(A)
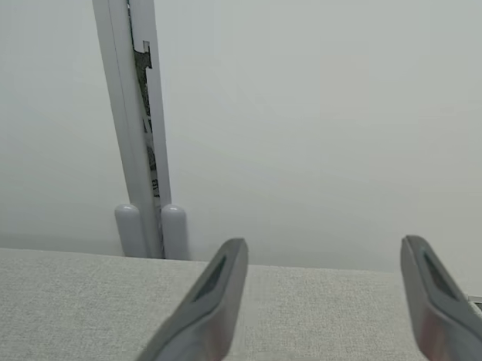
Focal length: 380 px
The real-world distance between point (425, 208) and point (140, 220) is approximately 19.8 in.
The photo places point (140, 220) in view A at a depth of 27.9 in.
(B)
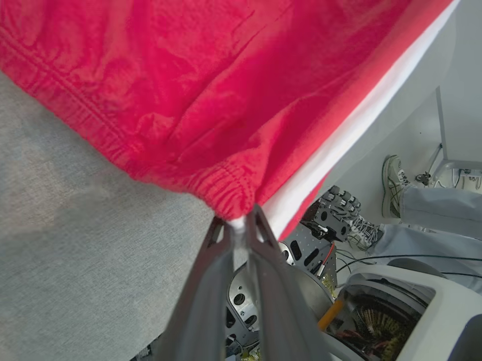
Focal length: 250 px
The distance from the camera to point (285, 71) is 7.0 in.
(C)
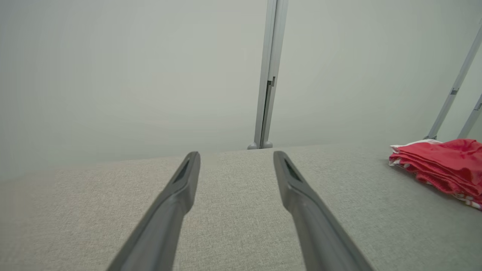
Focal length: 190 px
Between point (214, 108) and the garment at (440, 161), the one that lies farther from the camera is point (214, 108).
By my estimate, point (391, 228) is 9.4 in from the camera.
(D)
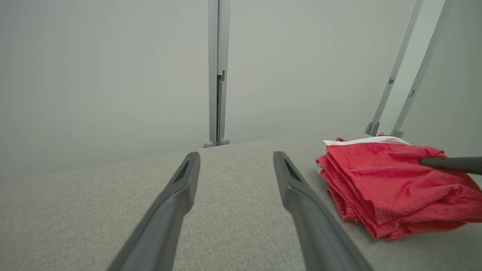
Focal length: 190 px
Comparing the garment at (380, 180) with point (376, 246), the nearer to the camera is point (376, 246).
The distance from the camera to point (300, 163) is 14.2 in.
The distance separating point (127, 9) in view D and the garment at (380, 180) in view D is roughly 24.7 in.
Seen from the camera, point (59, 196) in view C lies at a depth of 10.8 in.
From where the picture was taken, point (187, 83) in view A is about 22.1 in away.
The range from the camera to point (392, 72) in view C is 29.4 in.
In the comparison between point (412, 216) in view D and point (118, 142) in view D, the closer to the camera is point (412, 216) in view D.
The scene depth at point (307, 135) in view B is 5.2 in.
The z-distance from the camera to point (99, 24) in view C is 17.7 in.
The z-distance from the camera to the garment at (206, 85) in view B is 6.9 in.
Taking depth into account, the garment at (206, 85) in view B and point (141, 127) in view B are 2.1 in apart.
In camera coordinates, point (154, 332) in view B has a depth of 8.5 in.
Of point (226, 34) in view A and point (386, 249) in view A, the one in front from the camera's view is point (226, 34) in view A.
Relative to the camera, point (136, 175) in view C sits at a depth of 13.1 in.
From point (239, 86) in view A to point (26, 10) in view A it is 10.5 in.
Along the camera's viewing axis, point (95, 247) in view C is 7.9 in out.
